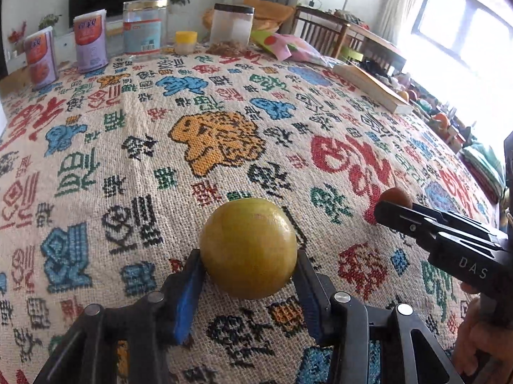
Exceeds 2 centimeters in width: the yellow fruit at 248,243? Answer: yes
